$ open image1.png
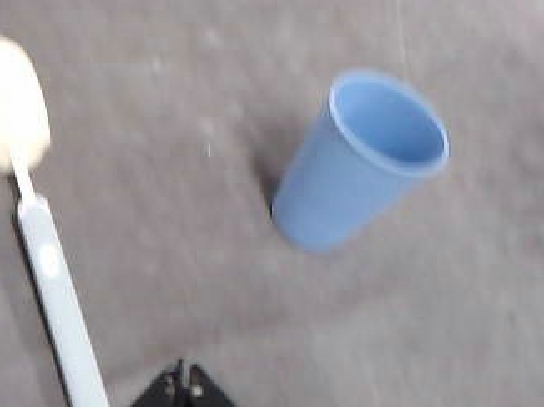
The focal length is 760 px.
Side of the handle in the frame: left.
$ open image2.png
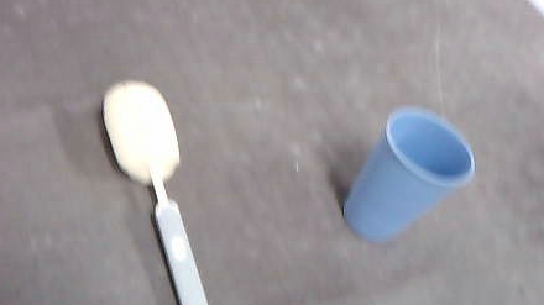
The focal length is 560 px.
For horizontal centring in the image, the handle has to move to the right.
